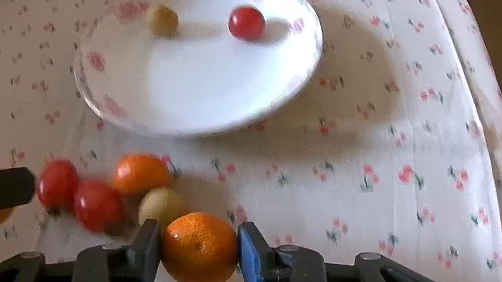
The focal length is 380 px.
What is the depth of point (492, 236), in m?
0.180
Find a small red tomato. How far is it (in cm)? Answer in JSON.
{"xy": [97, 205], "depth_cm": 21.3}
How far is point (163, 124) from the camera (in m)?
0.255
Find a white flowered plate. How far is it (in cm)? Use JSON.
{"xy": [203, 81], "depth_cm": 28.0}
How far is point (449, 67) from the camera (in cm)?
25.8
